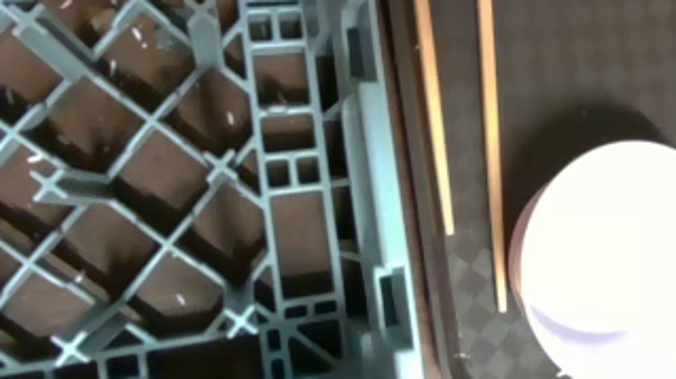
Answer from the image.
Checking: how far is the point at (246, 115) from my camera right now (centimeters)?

about 32.2 centimeters

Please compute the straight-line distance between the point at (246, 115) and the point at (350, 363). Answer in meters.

about 0.121 meters

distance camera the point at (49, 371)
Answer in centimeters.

about 30.5 centimeters

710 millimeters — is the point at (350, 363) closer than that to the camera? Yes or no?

yes

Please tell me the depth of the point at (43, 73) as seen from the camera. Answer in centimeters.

about 31.5 centimeters

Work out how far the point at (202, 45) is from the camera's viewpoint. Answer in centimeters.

about 29.0 centimeters

